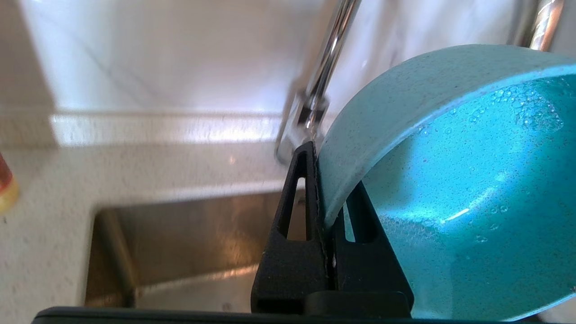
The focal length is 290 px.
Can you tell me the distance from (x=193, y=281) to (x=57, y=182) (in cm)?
26.2

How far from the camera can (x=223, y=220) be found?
1.434 ft

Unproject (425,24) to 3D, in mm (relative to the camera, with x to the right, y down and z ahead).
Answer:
(199, -209, 430)

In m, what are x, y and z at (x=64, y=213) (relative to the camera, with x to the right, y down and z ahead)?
(-0.245, 0.052, 0.313)

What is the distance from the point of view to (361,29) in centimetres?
40.1

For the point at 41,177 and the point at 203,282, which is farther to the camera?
the point at 203,282

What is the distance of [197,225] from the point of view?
0.42 m

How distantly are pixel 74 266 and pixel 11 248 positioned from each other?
61 millimetres

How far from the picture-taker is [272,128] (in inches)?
19.26

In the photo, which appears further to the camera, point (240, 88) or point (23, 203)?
point (240, 88)

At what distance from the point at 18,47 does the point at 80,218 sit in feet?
0.64

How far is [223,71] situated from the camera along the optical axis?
0.40 meters

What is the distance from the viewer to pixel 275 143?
0.50 metres

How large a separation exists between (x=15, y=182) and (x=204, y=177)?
0.20m

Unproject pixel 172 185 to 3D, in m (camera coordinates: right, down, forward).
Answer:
(-0.154, 0.025, 0.381)

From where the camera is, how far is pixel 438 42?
0.46 metres

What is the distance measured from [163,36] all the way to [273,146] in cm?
22.8

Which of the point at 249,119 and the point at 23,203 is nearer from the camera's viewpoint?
the point at 23,203

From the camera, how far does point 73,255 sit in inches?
11.12

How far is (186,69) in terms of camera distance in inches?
15.08

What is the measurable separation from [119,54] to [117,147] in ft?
0.42
